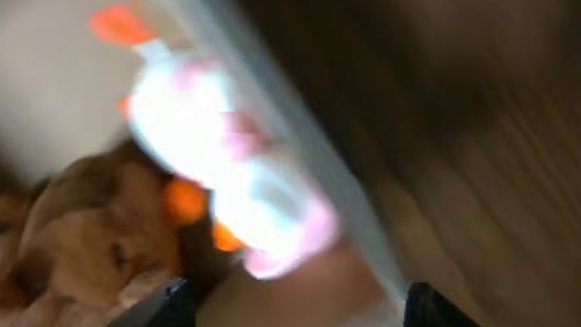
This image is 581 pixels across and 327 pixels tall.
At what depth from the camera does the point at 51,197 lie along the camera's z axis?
0.170 m

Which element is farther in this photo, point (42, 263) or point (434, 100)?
point (434, 100)

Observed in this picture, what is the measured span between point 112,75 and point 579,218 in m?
0.254

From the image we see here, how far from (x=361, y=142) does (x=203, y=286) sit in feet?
0.375

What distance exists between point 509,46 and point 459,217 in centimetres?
9.0

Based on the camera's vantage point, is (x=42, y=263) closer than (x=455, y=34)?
Yes

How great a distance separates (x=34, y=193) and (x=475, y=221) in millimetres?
233

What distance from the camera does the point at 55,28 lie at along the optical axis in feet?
0.636

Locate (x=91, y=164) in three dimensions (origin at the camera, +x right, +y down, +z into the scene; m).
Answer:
(-0.085, 0.001, 0.183)

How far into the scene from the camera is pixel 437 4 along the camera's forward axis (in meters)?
0.193

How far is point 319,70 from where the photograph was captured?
0.202m

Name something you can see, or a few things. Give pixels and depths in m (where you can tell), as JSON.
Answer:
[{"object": "plush", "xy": [63, 250], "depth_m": 0.158}, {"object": "white toy", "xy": [228, 172]}]

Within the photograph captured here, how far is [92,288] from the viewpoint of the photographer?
0.158 metres

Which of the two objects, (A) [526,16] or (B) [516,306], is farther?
(B) [516,306]

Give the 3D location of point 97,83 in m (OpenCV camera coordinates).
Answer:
(-0.092, -0.038, 0.202)

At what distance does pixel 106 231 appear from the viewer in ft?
0.540

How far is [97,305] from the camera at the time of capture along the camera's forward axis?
6.23 inches

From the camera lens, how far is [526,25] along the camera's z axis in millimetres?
196
